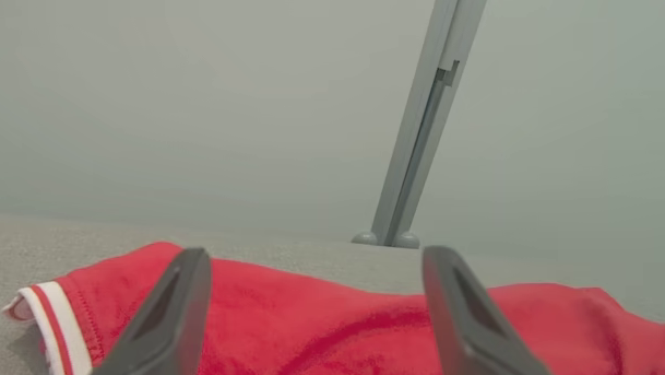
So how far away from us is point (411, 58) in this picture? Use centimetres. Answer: It's 68.3 cm away.
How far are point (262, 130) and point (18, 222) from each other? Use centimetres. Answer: Estimated: 33.6 cm.
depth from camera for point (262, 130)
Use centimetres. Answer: Point (262, 130) sits about 67.8 cm away.
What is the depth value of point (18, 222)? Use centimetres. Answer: Point (18, 222) sits about 39.1 cm away.
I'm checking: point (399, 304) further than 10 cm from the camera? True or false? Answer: true
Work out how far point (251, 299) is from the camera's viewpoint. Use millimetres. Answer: Estimated at 257 mm.
